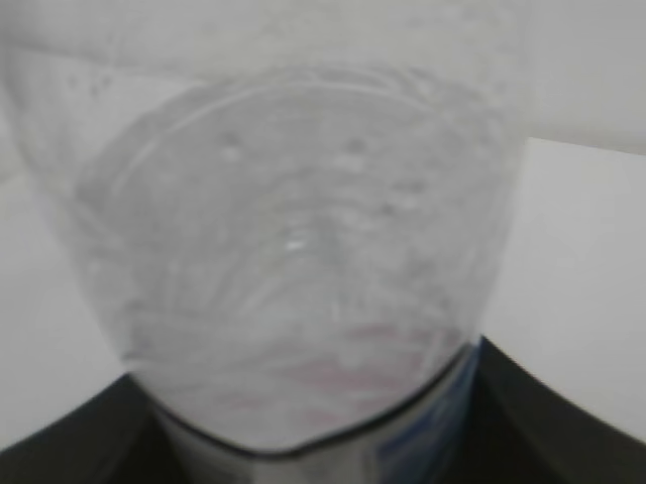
From the lens, the spot at (x=397, y=76) is about 0.386 metres away.
From where the picture was taken, the spot at (x=179, y=260) is about 0.279 metres away.
As for the spot at (x=363, y=78) and the spot at (x=102, y=269), the farther away is the spot at (x=363, y=78).
In camera coordinates, the spot at (x=198, y=155) has a depth of 0.364 metres.
Given the spot at (x=543, y=20) and the spot at (x=489, y=395), the farther one from the lens is the spot at (x=543, y=20).
The estimated distance from the spot at (x=397, y=76) to the spot at (x=543, y=20) is 0.113 metres.
